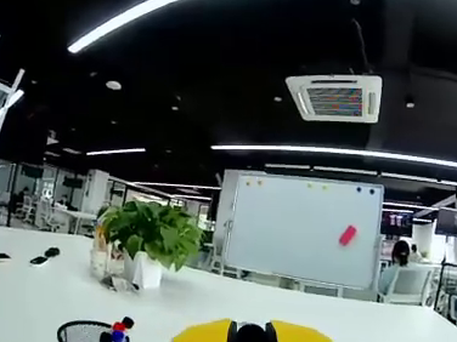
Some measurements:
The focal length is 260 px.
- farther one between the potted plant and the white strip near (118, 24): white strip
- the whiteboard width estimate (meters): 0.58
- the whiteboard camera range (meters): 1.47
